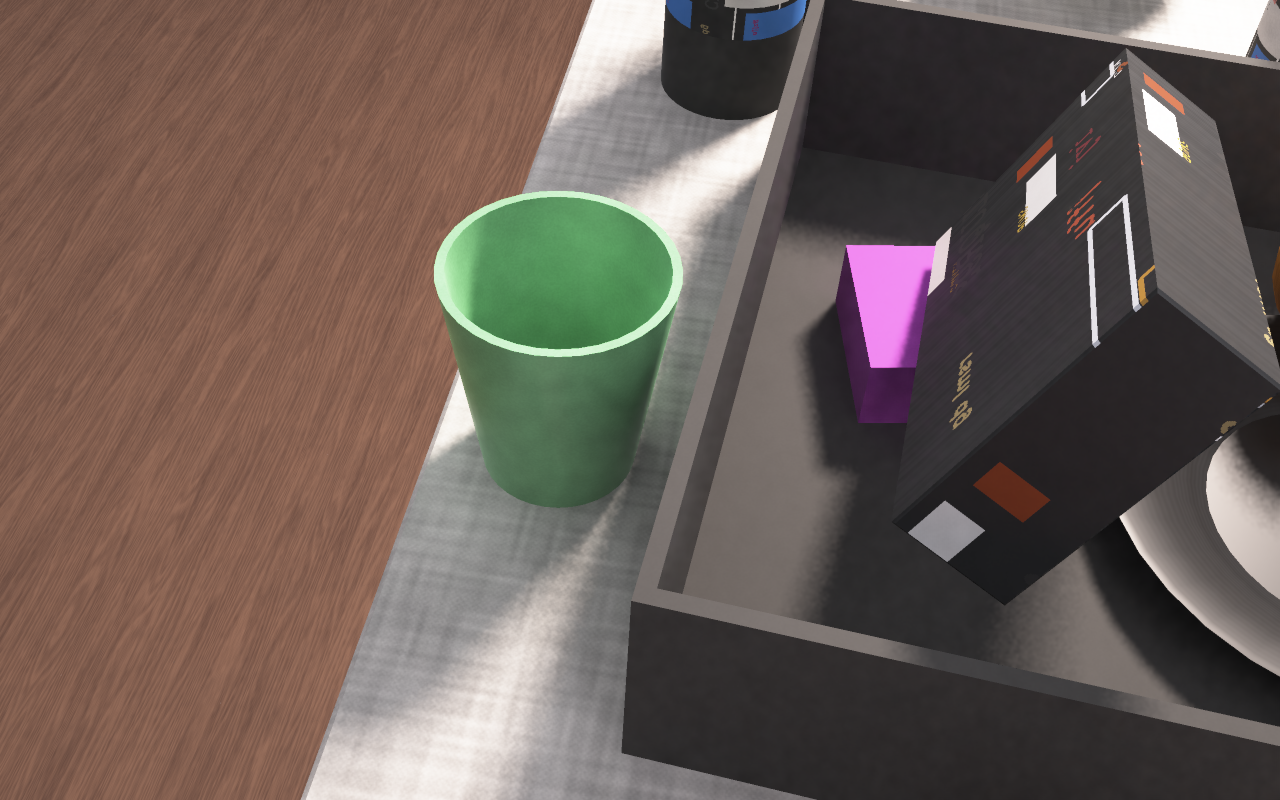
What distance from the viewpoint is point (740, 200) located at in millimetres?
573

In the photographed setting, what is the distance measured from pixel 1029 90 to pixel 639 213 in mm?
201

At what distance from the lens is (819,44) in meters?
0.56

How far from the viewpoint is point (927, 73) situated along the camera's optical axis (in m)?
0.56

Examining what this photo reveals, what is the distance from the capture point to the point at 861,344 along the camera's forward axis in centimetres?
48.2

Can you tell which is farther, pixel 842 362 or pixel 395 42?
pixel 395 42

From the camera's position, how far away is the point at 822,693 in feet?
1.16

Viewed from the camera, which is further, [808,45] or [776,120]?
[808,45]

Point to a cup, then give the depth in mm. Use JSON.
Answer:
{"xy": [558, 300], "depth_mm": 466}

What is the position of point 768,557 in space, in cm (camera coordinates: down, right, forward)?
(5.0, 4.1, 44.5)

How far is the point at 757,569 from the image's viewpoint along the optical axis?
1.449 ft

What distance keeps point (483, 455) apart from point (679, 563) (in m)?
0.09

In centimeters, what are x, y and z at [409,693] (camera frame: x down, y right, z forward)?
(8.6, -6.7, 40.9)

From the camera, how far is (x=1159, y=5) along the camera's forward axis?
692 millimetres

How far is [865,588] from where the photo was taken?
0.44 meters

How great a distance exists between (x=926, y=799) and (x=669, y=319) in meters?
0.15

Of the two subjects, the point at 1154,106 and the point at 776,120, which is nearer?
the point at 1154,106

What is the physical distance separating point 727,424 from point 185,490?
1238 millimetres
